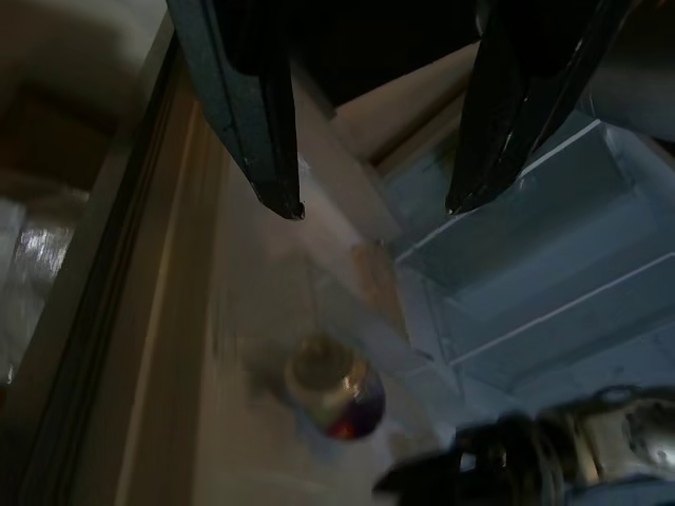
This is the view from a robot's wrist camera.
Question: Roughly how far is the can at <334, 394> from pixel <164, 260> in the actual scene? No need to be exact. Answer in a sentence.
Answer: Going straight from the can at <334, 394> to pixel <164, 260> covers 6in.

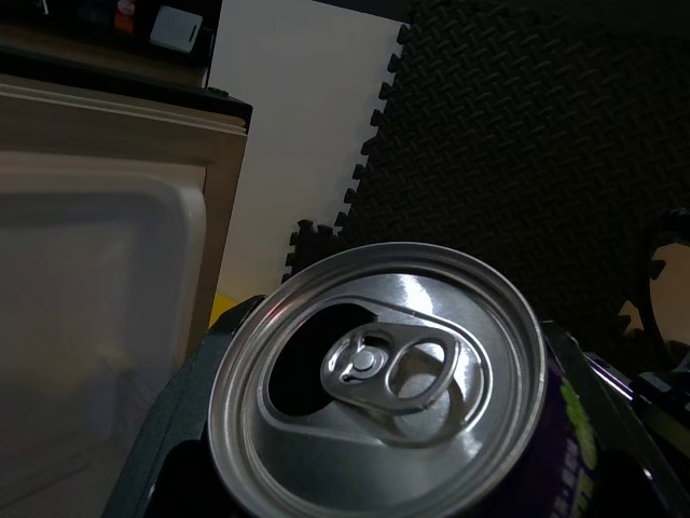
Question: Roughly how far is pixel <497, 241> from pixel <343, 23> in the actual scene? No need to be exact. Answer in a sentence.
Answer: Going straight from pixel <497, 241> to pixel <343, 23> covers 21in.

